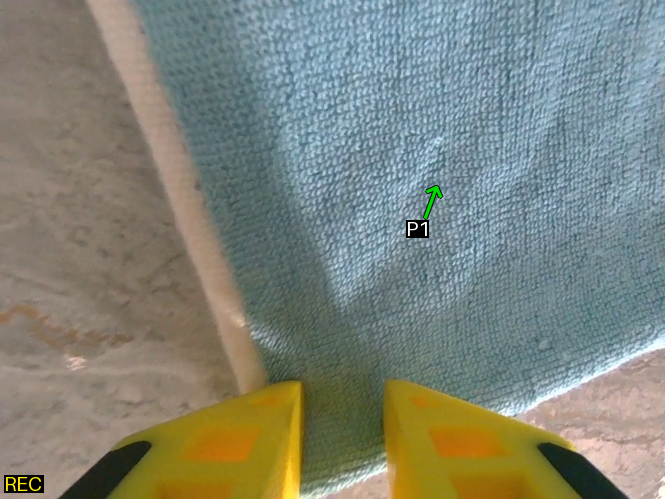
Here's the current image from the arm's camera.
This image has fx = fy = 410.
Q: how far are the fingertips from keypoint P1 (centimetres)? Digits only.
5.3
